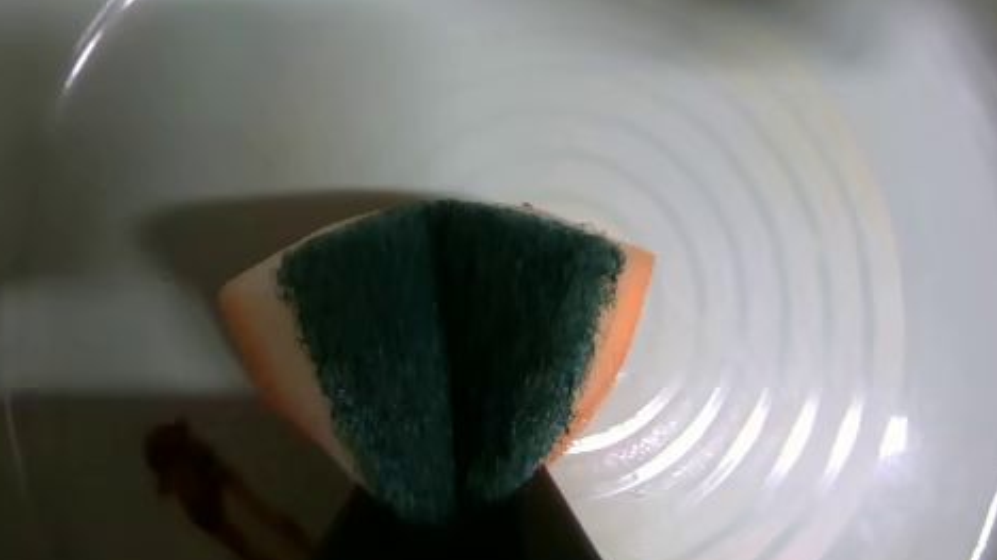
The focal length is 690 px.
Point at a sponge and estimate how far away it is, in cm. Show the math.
Position in the image: (435, 324)
Edges: (342, 223), (574, 431)
Size in pixels = sqrt((574 - 342)^2 + (431 - 223)^2) = 312 px
True size: about 3.8 cm
Distance from the camera = focal length * true size / size in pixels = 690 * 3.8 / 312 = 8.4 cm
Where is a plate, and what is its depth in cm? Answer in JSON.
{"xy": [695, 45], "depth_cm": 12.6}
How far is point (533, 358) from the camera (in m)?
0.082
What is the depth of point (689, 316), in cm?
11.7
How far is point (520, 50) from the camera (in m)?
0.125
